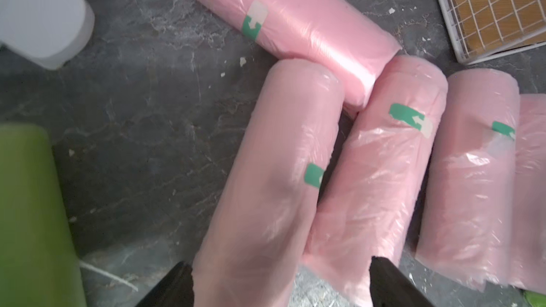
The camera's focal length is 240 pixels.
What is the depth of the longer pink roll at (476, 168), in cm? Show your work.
Physical span ~ 13.6 cm
Edge pixels: (459, 281), (492, 69)
Span in pixels = sqrt((492 - 459)**2 + (281 - 69)**2) = 215 px
Distance from the camera = focal length * physical span / span in pixels = 240 * 13.6 / 215 = 15.2 cm
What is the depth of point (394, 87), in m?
0.15
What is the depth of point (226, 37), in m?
0.17
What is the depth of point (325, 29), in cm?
14.2
